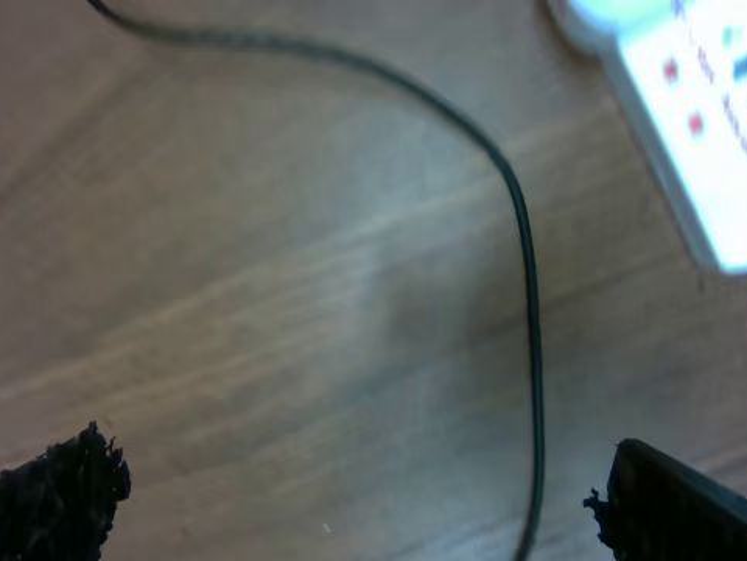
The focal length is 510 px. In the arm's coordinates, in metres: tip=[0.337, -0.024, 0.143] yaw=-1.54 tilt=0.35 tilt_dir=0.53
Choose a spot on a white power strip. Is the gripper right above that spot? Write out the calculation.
White power strip: pixel (746, 127)
Where the gripper would land: (423, 313)
Offset right in the image ≈ 0.121 m
Offset up in the image ≈ 0.080 m
Image right, in the arm's axes = (cos(yaw), sin(yaw)) = (cos(-1.54), sin(-1.54)) = (0.031, -1.000)
Image up, in the arm's axes = (-sin(yaw), cos(yaw)) = (1.000, 0.031)
Move = offset right × image right + offset up × image up = 0.121 × (0.031, -1.000) + 0.080 × (1.000, 0.031) = (0.084, -0.119) m
Target = tip + move = (0.337, -0.024) + (0.084, -0.119) = (0.421, -0.143) m
Length of the move = √(0.084² + (-0.119)²) = 0.146 m
Lined up (within 0.02 m)? 0.146 ≥ 0.02, so no
